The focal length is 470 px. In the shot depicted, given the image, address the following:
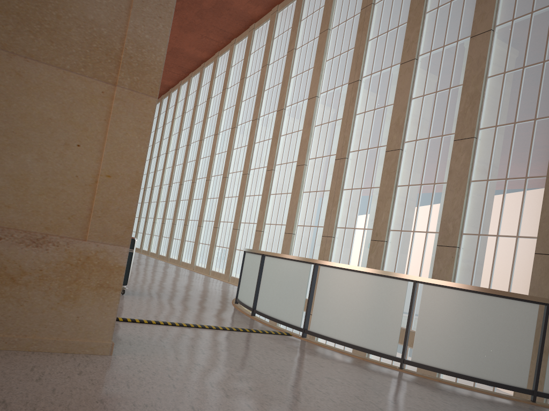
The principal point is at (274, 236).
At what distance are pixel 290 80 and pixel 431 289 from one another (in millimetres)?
20623

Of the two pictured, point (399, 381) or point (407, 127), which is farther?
point (407, 127)

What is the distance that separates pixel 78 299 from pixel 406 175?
45.4ft

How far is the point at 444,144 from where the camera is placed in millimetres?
16074

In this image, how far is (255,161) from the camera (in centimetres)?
2902

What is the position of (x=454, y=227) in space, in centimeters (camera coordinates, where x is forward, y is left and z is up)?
(1492, -567, 28)

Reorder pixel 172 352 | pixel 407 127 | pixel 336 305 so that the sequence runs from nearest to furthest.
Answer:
1. pixel 172 352
2. pixel 336 305
3. pixel 407 127

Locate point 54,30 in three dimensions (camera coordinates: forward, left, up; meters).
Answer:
(5.86, 2.72, 2.54)

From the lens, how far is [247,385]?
6.02 m

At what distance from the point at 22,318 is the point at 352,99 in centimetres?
1797

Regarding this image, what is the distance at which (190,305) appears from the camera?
499 inches

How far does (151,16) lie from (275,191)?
19801 mm

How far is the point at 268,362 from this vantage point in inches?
296

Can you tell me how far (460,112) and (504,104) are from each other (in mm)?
1478

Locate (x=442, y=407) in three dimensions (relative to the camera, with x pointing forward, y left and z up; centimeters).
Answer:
(662, -234, -239)

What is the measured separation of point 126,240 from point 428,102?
13977 millimetres

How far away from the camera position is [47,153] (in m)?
5.88

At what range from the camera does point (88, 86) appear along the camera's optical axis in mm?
6074

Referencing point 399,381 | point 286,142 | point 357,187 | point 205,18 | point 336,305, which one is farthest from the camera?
point 205,18

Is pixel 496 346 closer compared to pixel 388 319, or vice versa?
pixel 496 346

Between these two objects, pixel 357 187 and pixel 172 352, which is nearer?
pixel 172 352

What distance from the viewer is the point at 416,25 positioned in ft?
59.4

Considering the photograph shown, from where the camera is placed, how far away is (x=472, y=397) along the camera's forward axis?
7540 mm
